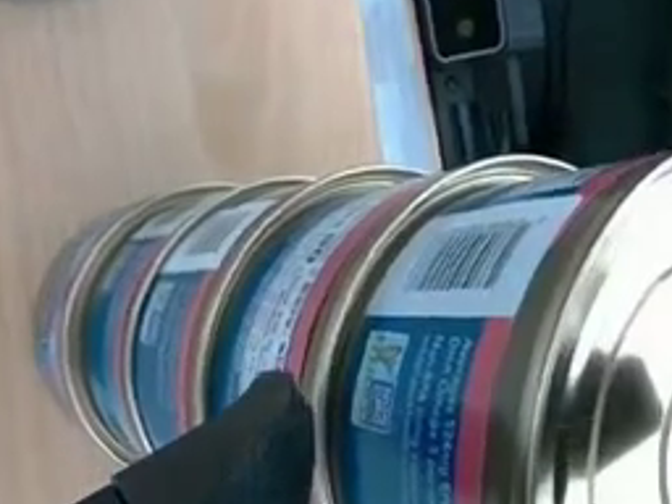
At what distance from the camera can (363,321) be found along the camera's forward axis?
125mm

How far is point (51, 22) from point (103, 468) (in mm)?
133

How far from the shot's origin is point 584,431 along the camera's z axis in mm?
95

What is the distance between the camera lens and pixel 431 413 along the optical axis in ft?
0.346

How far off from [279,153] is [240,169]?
1.6cm

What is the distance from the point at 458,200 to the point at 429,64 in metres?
0.256

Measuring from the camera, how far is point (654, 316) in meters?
0.102

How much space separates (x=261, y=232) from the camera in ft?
0.555

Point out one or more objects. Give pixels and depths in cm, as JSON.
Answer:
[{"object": "wooden shelf", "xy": [3, 185], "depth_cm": 25.4}]

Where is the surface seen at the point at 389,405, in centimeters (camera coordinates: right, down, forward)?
(0.7, 2.0, 11.2)

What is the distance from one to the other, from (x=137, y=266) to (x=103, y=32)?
9.0cm

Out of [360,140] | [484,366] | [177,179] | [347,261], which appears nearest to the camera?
[484,366]

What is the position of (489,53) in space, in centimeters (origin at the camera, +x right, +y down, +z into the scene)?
(6.6, -8.4, 35.6)

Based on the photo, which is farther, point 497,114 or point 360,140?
point 497,114

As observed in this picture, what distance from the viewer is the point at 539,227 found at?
108 mm

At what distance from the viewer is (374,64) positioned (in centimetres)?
35.4

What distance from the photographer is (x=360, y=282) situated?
13.0cm

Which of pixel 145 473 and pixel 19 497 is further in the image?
pixel 19 497
